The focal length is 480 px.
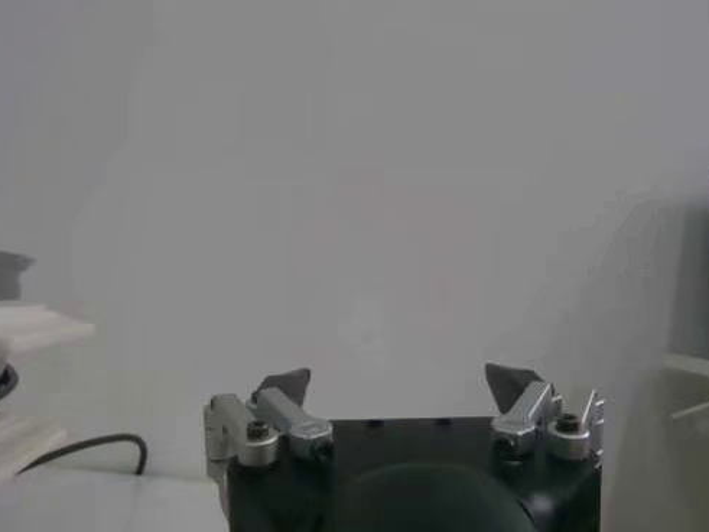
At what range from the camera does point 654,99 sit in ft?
2.19

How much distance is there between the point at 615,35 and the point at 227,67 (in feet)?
1.78

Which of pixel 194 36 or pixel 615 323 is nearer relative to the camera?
pixel 194 36

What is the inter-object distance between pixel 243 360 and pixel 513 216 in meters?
0.40

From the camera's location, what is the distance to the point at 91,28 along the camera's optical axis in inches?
22.42

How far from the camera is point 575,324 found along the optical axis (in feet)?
2.13

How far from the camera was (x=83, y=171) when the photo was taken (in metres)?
0.56

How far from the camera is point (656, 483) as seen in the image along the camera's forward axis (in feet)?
2.12

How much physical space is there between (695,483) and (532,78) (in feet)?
2.07

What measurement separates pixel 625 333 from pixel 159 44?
0.72m

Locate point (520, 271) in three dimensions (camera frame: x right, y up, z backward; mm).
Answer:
(229, -7, -640)

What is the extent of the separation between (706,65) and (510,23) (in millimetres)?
317

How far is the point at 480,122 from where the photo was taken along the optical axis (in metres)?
0.64

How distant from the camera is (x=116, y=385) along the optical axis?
555 mm

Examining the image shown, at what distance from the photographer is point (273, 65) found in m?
0.59

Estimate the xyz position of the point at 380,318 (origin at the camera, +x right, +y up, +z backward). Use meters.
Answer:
(0.034, -0.067, -0.605)

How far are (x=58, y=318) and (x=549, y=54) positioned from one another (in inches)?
26.06

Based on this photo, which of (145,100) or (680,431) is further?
(680,431)

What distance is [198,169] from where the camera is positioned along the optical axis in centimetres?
58.1

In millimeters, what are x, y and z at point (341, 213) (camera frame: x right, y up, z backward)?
(-15, 66, -604)
